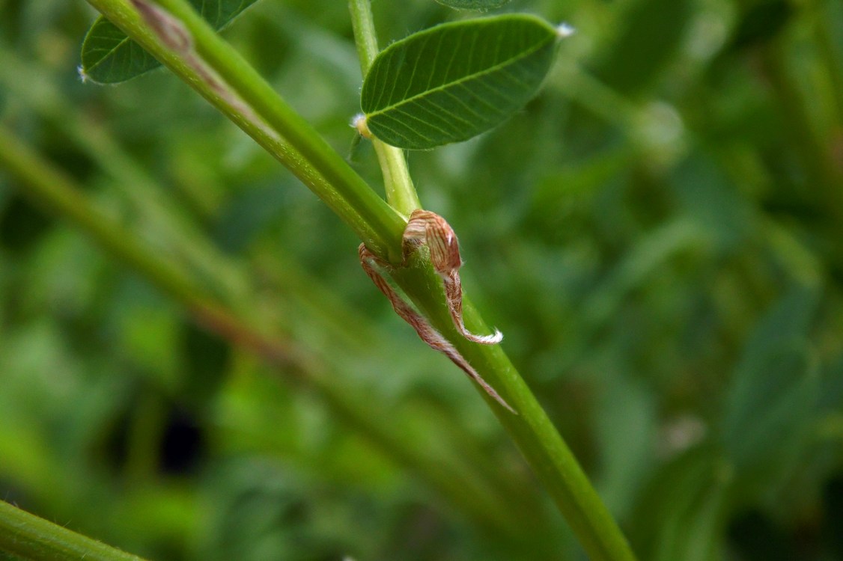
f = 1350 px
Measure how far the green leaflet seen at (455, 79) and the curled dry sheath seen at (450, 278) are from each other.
About 0.016 metres.
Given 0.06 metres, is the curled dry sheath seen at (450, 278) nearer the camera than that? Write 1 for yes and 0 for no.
0
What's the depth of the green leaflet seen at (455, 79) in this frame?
About 0.109 metres.
